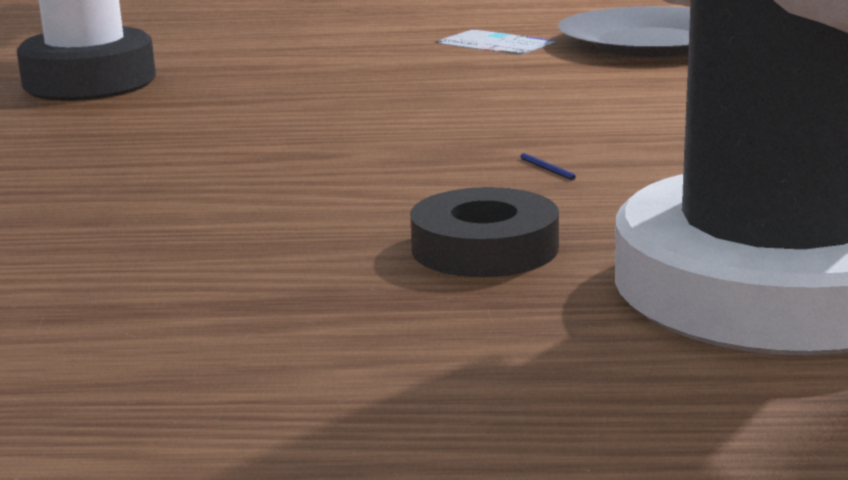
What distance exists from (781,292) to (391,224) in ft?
0.74

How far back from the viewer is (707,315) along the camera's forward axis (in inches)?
19.95

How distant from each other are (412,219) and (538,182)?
12.5 cm

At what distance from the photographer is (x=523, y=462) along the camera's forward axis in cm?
43.6

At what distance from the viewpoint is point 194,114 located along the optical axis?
862 mm

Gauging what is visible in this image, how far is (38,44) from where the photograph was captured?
922 millimetres

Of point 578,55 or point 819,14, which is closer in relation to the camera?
point 819,14

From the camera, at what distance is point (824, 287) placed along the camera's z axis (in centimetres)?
48.8

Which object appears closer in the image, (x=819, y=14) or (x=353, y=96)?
(x=819, y=14)

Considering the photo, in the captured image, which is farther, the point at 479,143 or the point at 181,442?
the point at 479,143

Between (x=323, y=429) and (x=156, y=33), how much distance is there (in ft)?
2.37

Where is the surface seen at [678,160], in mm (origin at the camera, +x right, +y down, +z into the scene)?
(147, -46, 735)

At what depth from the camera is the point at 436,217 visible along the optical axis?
607 millimetres

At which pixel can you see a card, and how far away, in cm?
(496, 42), 102.9 cm

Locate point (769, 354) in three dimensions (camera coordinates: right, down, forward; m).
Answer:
(0.137, 0.045, 0.504)

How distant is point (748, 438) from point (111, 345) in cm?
26.0

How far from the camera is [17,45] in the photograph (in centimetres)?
108.5

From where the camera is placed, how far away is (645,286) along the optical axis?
1.734ft
